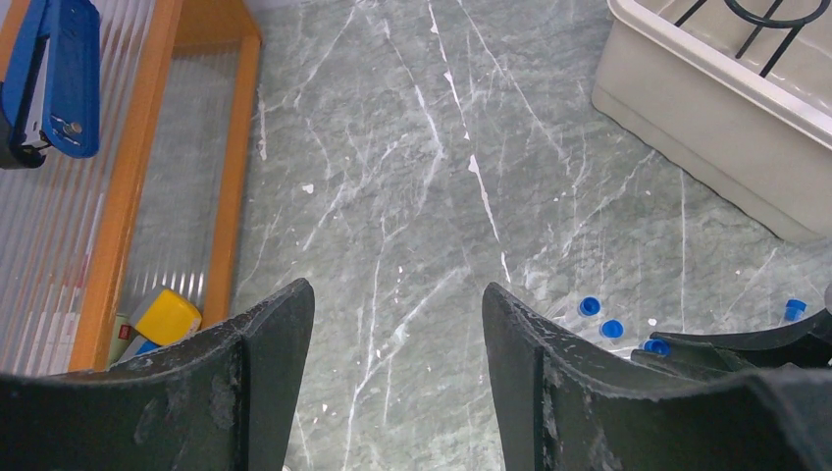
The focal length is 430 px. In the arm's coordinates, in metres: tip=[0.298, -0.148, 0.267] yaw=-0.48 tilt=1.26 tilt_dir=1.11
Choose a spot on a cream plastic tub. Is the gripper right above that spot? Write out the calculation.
Cream plastic tub: pixel (738, 125)
Where the gripper would land: (422, 359)
Gap right in the image ≈ 0.253 m
Gap up in the image ≈ 0.169 m
Image right, in the arm's axes = (cos(yaw), sin(yaw)) = (cos(-0.48), sin(-0.48)) = (0.887, -0.462)
Image up, in the arm's axes = (-sin(yaw), cos(yaw)) = (0.462, 0.887)
Move = gap right × image right + gap up × image up = 0.253 × (0.887, -0.462) + 0.169 × (0.462, 0.887) = (0.302, 0.033) m
Goal = tip + move = (0.298, -0.148) + (0.302, 0.033) = (0.600, -0.115) m
Length of the move = √(0.302² + 0.033²) = 0.304 m
Lined up (within 0.02 m)? 0.304 ≥ 0.02, so no
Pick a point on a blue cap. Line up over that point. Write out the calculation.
Blue cap: pixel (591, 304)
Where the gripper would land: (422, 359)
Gap right in the image ≈ 0.156 m
Gap up in the image ≈ 0.050 m
Image right, in the arm's axes = (cos(yaw), sin(yaw)) = (cos(-0.48), sin(-0.48)) = (0.887, -0.462)
Image up, in the arm's axes = (-sin(yaw), cos(yaw)) = (0.462, 0.887)
Move = gap right × image right + gap up × image up = 0.156 × (0.887, -0.462) + 0.050 × (0.462, 0.887) = (0.161, -0.028) m
Goal = tip + move = (0.298, -0.148) + (0.161, -0.028) = (0.459, -0.176) m
Length of the move = √(0.161² + (-0.028)²) = 0.163 m
Lined up to begin with (within 0.02 m)? 0.163 ≥ 0.02, so no
